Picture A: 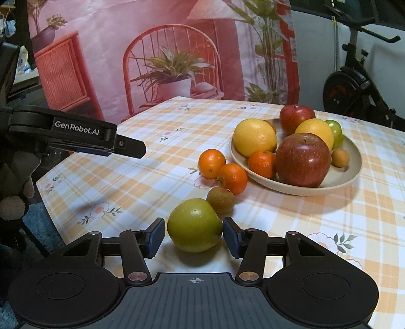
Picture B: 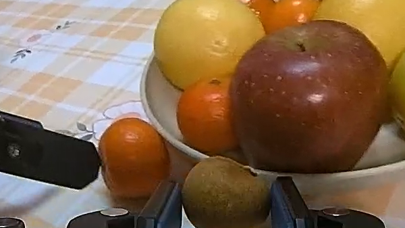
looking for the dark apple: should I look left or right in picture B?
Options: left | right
right
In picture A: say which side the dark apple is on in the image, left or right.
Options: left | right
right
